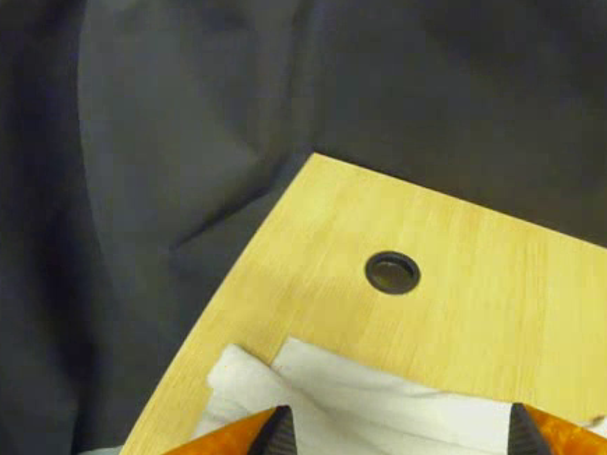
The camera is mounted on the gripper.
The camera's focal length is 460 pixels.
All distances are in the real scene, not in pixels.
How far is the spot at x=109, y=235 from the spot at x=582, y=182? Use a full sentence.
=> A straight line from the spot at x=109, y=235 to the spot at x=582, y=182 would be 60.0 cm long.
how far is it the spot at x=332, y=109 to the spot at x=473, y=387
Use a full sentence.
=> The Euclidean distance from the spot at x=332, y=109 to the spot at x=473, y=387 measures 37.9 cm.
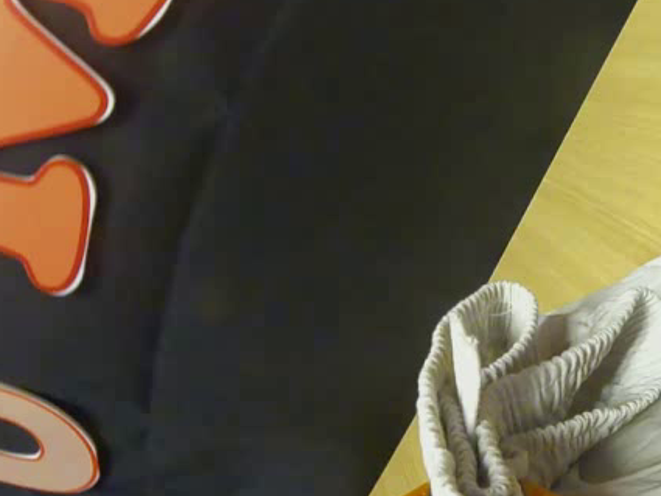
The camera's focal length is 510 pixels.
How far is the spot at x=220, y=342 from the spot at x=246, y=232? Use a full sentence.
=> A straight line from the spot at x=220, y=342 to the spot at x=246, y=232 would be 12.6 cm long.
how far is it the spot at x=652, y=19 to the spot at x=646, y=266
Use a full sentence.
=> The Euclidean distance from the spot at x=652, y=19 to the spot at x=646, y=266 measures 33.4 cm.
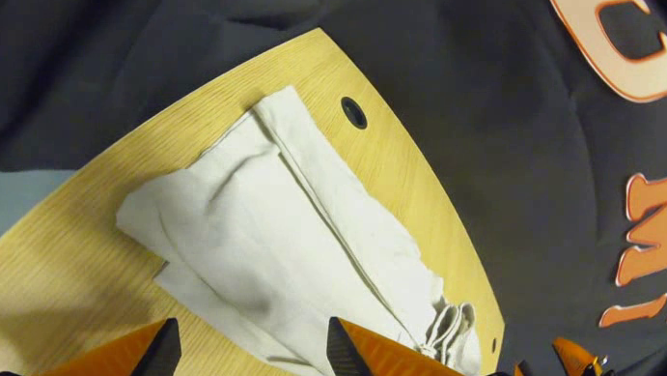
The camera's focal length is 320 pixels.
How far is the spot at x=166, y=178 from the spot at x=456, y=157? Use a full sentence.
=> A straight line from the spot at x=166, y=178 to the spot at x=456, y=157 would be 21.7 cm long.
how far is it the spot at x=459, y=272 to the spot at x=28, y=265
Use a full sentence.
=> The Euclidean distance from the spot at x=459, y=272 to the spot at x=28, y=265 measures 25.2 cm.
